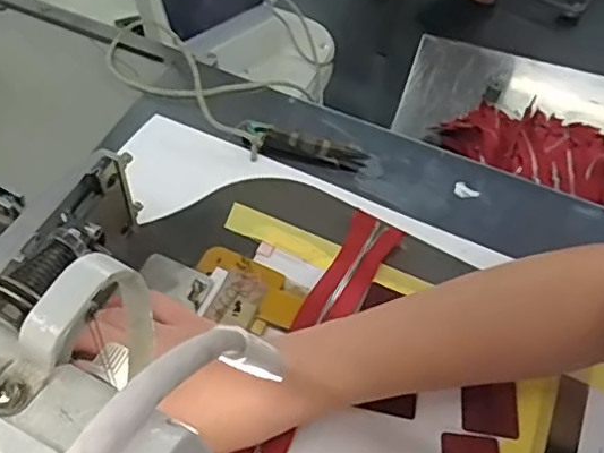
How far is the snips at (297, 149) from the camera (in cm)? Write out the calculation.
Edge pixels: (240, 127), (368, 158)
Actual size: about 10.9 cm
Size in pixels = sqrt((368 - 240)^2 + (158 - 127)^2) = 132 px
Focal length: about 650 px
Depth = focal length * actual size / size in pixels = 650 * 10.9 / 132 = 53.7 cm
